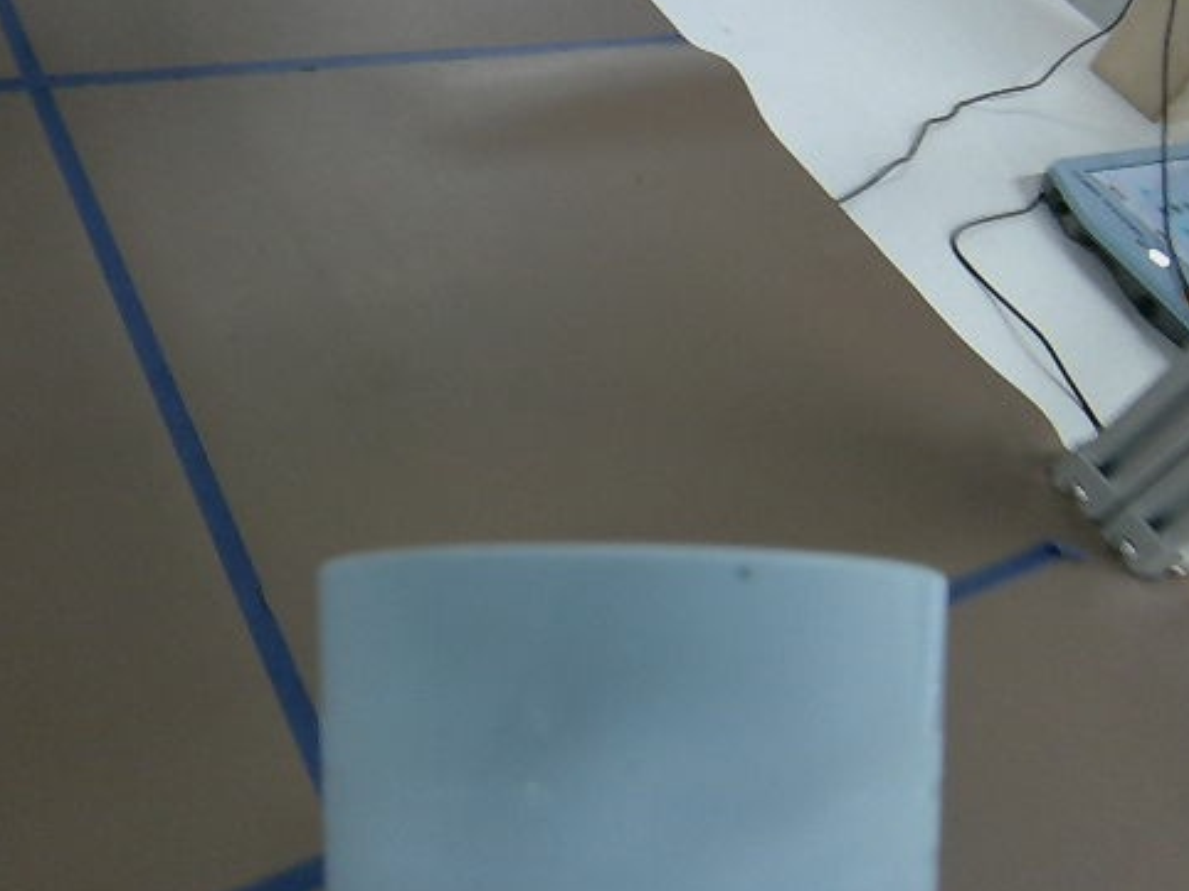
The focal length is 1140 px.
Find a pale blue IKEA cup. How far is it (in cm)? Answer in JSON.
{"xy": [632, 778], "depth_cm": 10.0}
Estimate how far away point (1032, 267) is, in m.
0.862
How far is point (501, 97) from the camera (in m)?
0.635
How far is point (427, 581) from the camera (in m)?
0.108
